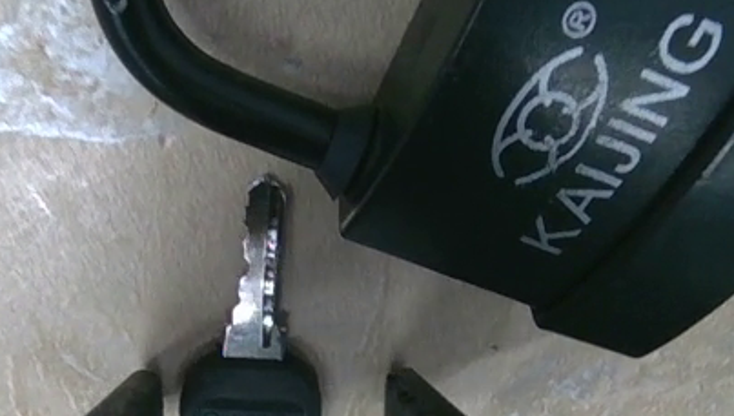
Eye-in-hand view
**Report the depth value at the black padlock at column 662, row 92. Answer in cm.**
9.0 centimetres

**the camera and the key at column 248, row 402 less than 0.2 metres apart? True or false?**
true

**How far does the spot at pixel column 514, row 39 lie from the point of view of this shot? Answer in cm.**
8.7 centimetres

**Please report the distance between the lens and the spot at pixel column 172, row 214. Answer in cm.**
12.4 centimetres

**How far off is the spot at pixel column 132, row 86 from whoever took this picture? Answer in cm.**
11.2 centimetres

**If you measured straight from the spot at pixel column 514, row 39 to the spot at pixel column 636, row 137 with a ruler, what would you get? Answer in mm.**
18 millimetres

